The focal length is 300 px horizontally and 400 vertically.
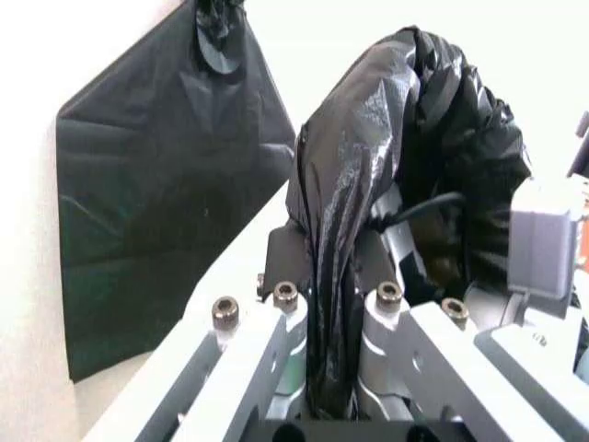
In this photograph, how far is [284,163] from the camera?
45.6cm

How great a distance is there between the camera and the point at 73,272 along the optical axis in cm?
32.6

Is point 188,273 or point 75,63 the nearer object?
point 75,63

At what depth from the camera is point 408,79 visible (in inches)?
4.64

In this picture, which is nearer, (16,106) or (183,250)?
(16,106)

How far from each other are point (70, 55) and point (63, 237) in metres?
0.139

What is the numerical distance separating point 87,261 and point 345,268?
340 millimetres

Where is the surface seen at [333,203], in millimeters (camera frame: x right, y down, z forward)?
(14, -5, 99)

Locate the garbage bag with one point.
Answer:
(397, 138)

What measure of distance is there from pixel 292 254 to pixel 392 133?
0.048 m

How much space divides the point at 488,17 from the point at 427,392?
83.2 centimetres

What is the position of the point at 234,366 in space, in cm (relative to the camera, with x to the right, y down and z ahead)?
(-1.3, 2.3, 6.5)

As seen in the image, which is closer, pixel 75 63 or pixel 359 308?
pixel 359 308

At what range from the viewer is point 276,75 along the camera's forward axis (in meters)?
0.423

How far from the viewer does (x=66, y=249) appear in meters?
0.319

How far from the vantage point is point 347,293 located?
97 millimetres

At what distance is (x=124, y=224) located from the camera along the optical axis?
1.130ft

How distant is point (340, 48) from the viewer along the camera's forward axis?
1.535 ft
